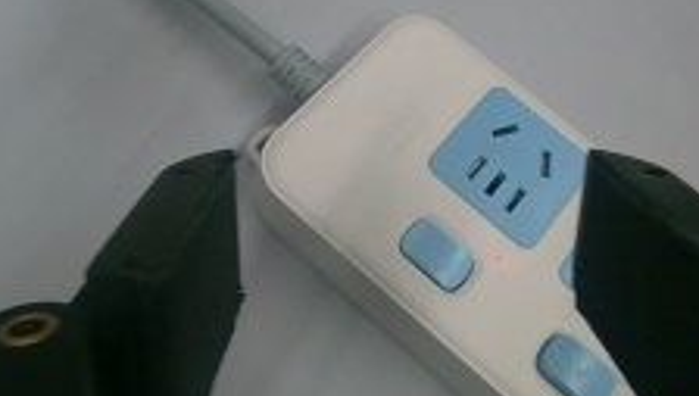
**How far do you reckon the strip at pixel (376, 169) is from the surface at (10, 116) (cm)? Just the number.**
10.5

**What's the z-distance of the strip at pixel (376, 169) from the camera (cm)? Just the number.**
17.0

**which is nearer, the surface at (351, 32) or the surface at (304, 291)**
surface at (304, 291)

**The surface at (500, 350): less than 30 centimetres from camera?**
Yep

**Find the depth of the surface at (653, 313). [cm] Just the number.**
8.4

